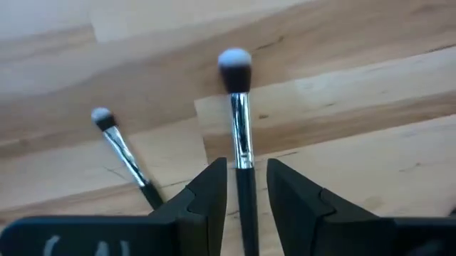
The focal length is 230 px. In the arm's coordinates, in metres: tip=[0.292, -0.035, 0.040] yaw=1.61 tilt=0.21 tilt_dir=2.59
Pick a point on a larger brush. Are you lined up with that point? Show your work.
Larger brush: pixel (239, 142)
Going straight down, the gripper lands at: (240, 151)
Gap right in the image ≈ -0.001 m
Gap up in the image ≈ 0.005 m
Image right, in the arm's axes = (cos(yaw), sin(yaw)) = (cos(1.61), sin(1.61)) = (-0.039, 0.999)
Image up, in the arm's axes = (-sin(yaw), cos(yaw)) = (-0.999, -0.039)
Move = gap right · image right + gap up · image up = -0.001 · (-0.039, 0.999) + 0.005 · (-0.999, -0.039) = (-0.005, -0.001) m
New position = tip + move = (0.292, -0.035) + (-0.005, -0.001) = (0.287, -0.036) m
Distance to move = √((-0.005)² + (-0.001)²) = 0.005 m
Lined up (within 0.02 m)? 0.005 < 0.02, so yes
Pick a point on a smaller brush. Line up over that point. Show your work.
Smaller brush: pixel (122, 151)
Going straight down, the gripper lands at: (240, 151)
Gap right in the image ≈ -0.074 m
Gap up in the image ≈ -0.001 m
Image right, in the arm's axes = (cos(yaw), sin(yaw)) = (cos(1.61), sin(1.61)) = (-0.039, 0.999)
Image up, in the arm's axes = (-sin(yaw), cos(yaw)) = (-0.999, -0.039)
Move = gap right · image right + gap up · image up = -0.074 · (-0.039, 0.999) + (-0.001) · (-0.999, -0.039) = (0.004, -0.074) m
New position = tip + move = (0.292, -0.035) + (0.004, -0.074) = (0.296, -0.109) m
Distance to move = √(0.004² + (-0.074)²) = 0.074 m
Lined up already (within 0.02 m)? 0.074 ≥ 0.02, so no
